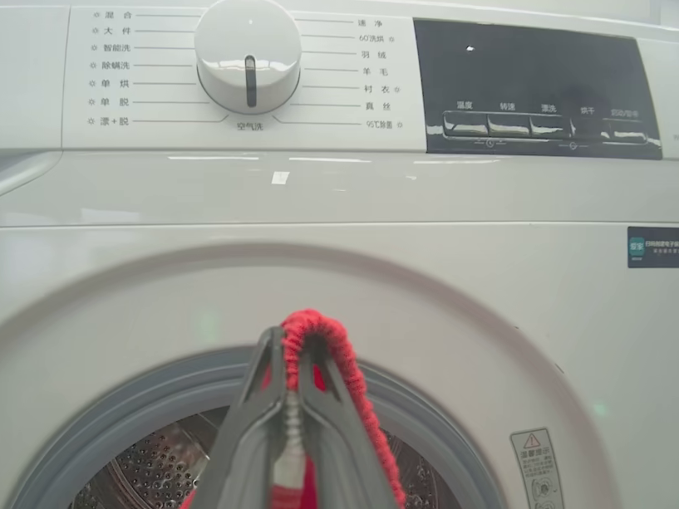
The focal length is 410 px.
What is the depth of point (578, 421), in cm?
24.4
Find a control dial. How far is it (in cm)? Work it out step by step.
Location: (248, 53)
Endpoints: (195, 54), (302, 54)
Apparent size = 302 − 195 = 107 px
Physical size ≈ 5.0 cm
Depth = focal length × physical size / apparent size = 410 × 5.0 / 107 = 19.2 cm
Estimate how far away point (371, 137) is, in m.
0.21
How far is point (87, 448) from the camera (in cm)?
22.0
